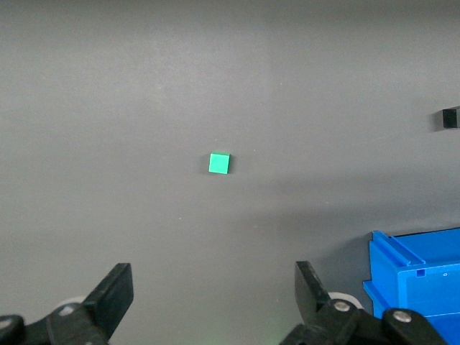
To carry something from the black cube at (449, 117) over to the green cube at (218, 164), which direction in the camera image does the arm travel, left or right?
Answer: left
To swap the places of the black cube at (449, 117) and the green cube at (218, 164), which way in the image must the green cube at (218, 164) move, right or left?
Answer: right
